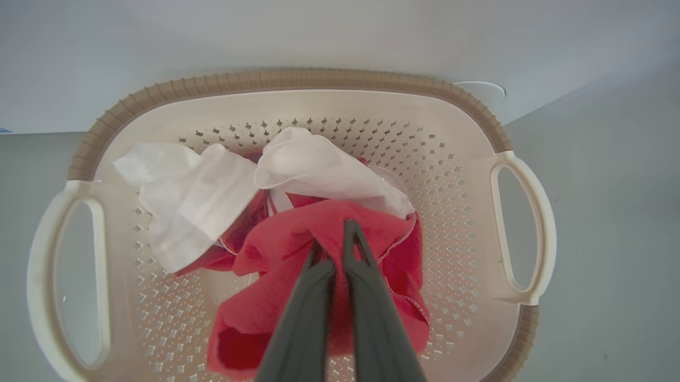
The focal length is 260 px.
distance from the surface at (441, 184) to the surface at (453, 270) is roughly 7.1 centimetres
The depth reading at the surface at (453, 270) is 20.8 centimetres.
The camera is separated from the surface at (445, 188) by 21.1 centimetres.
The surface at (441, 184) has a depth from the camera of 21.3 centimetres.
